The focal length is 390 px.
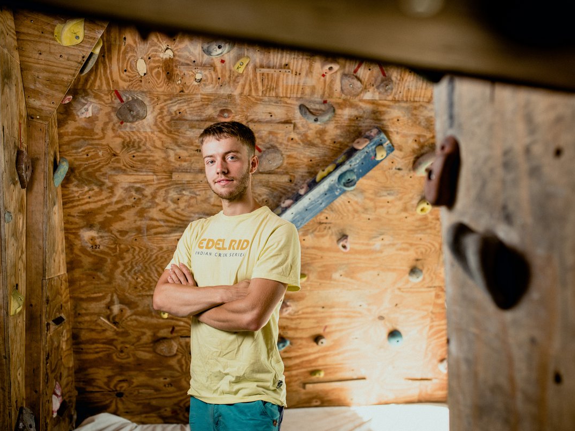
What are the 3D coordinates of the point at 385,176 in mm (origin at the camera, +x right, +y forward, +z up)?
(619, 2458, 248)

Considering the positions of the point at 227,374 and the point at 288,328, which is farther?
the point at 288,328

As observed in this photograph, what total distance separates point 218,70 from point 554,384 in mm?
2121

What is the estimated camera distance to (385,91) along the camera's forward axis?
7.46 ft

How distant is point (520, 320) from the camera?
0.39 metres

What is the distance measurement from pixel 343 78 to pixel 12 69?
162 centimetres

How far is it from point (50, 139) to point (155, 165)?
0.55 metres

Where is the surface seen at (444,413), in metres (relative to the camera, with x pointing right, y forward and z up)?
(1.12, 2.76, -1.41)

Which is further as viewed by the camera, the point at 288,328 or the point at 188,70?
the point at 288,328

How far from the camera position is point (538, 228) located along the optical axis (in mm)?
372

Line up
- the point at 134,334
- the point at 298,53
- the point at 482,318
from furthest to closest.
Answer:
the point at 134,334 → the point at 298,53 → the point at 482,318

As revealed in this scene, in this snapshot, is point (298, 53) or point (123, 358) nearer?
point (298, 53)

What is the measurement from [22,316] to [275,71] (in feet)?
5.96

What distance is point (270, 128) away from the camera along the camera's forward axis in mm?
2313

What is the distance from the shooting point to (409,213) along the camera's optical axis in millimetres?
2572

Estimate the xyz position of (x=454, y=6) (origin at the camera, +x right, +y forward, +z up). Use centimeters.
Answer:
(12, 27, 15)

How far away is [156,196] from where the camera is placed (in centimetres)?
239

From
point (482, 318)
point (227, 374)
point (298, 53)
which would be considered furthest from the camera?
point (298, 53)

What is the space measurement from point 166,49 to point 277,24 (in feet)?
6.62

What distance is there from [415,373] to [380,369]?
28cm

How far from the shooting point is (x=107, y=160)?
231cm

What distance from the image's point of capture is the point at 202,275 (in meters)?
1.66

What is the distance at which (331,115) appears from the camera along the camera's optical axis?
2304 mm
